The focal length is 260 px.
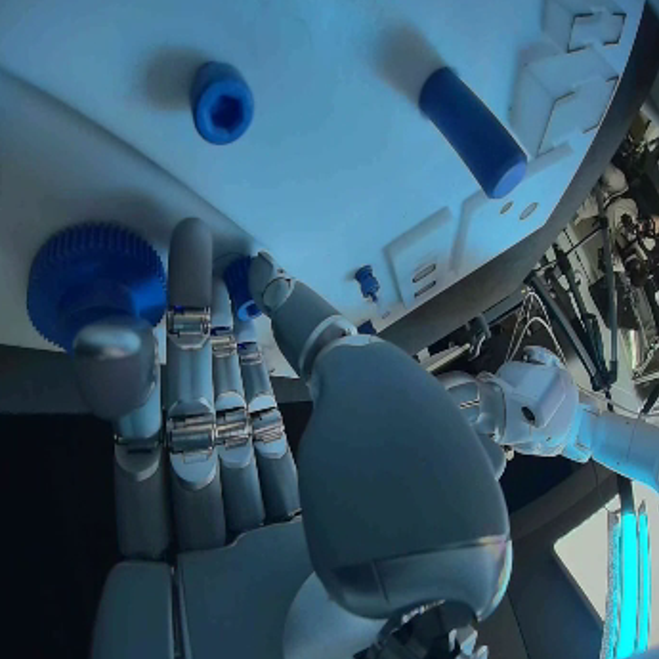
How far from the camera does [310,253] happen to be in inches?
5.51

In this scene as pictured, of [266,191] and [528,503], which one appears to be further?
[528,503]

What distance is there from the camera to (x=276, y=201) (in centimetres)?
9.7

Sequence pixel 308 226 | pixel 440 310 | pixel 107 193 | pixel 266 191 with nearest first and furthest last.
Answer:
1. pixel 107 193
2. pixel 266 191
3. pixel 308 226
4. pixel 440 310

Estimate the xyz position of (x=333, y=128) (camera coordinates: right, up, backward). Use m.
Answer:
(0.002, 0.056, -0.081)

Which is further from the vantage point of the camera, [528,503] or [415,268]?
[528,503]

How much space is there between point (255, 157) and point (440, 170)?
0.339 feet

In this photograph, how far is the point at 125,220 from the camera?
72 mm

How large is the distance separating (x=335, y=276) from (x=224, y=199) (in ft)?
0.325

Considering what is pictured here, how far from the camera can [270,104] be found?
0.064 metres

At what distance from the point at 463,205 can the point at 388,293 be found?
0.096 metres

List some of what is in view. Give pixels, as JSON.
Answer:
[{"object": "round ribbed blue knob", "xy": [94, 277]}, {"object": "small blue ring", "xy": [222, 104]}]

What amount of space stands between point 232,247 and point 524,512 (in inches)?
133.12

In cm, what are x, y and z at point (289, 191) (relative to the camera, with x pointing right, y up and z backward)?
(-1.5, 4.4, -9.6)

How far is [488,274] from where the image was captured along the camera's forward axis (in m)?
0.353

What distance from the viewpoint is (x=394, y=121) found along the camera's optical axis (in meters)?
0.087

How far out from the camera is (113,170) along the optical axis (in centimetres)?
5.8

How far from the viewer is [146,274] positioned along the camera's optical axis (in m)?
0.083
